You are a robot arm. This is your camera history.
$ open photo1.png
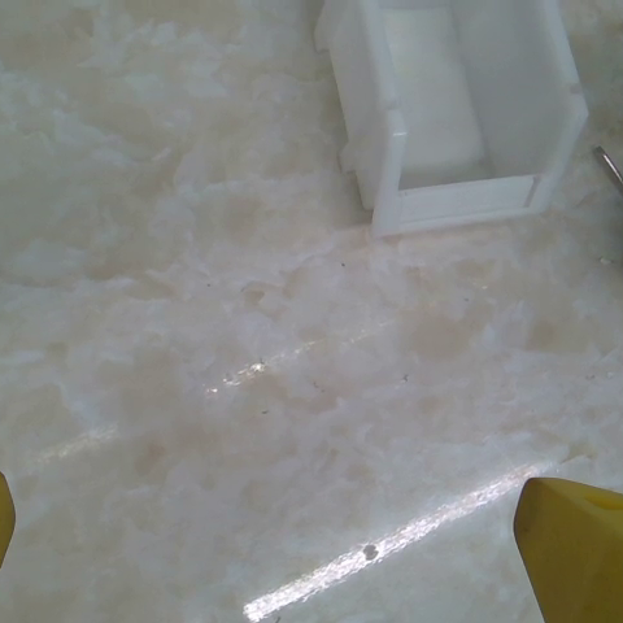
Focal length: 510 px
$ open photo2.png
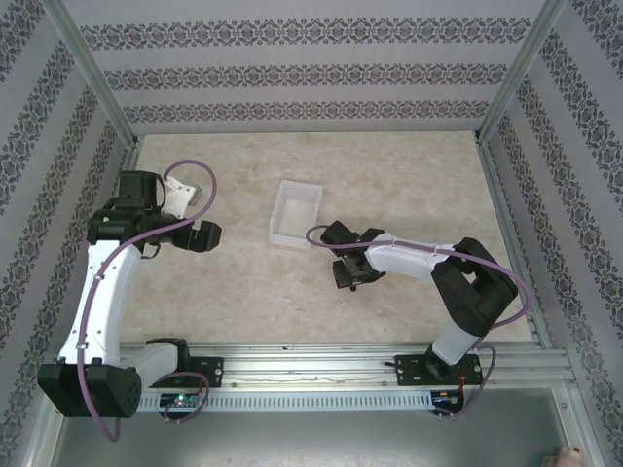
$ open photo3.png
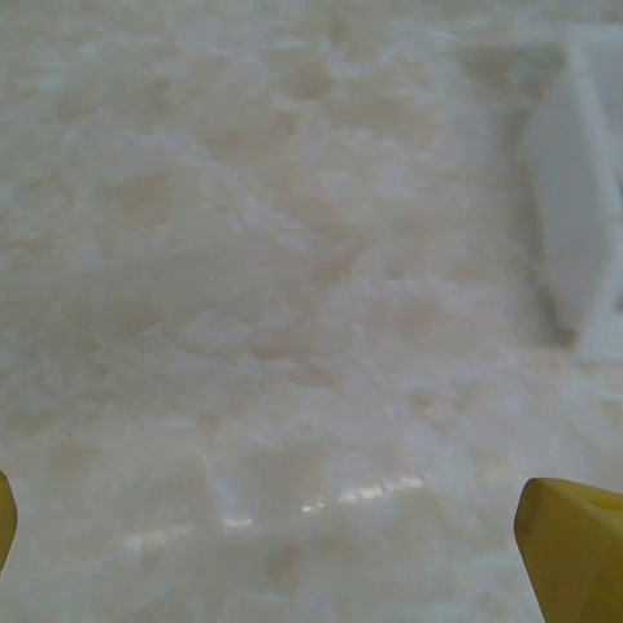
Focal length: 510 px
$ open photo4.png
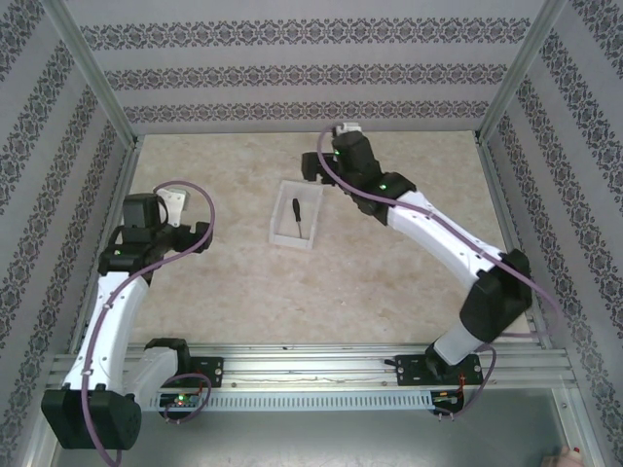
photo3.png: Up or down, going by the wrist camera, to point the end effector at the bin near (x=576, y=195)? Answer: up
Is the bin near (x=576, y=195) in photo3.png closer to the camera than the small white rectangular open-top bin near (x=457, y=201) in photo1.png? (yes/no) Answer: yes
